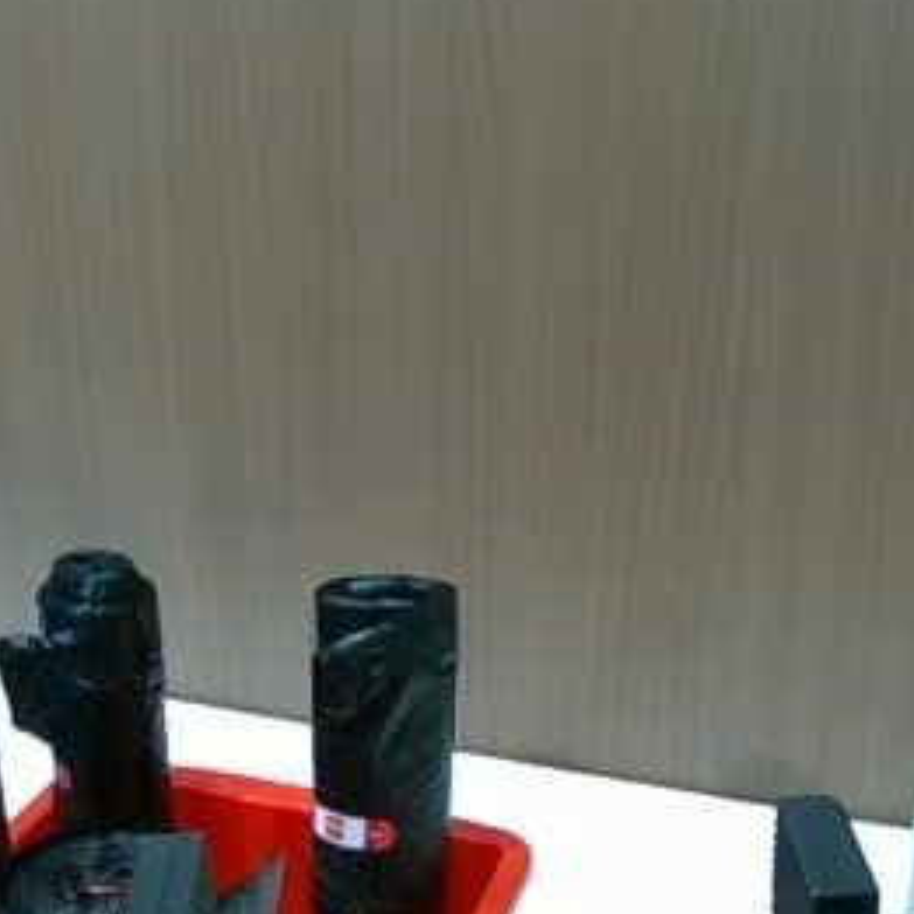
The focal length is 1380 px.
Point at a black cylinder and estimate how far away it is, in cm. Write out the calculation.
Position in the image: (386, 632)
Edge pixels: (318, 822), (447, 826)
Apparent span = √((447 − 318)² + (826 − 822)²) = 129 px
Real span ≈ 4.1 cm
Depth = focal length × real span ÷ apparent span = 1380 × 4.1 ÷ 129 = 43.9 cm
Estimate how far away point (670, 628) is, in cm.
60.6
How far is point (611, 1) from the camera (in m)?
0.533
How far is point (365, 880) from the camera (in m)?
0.431
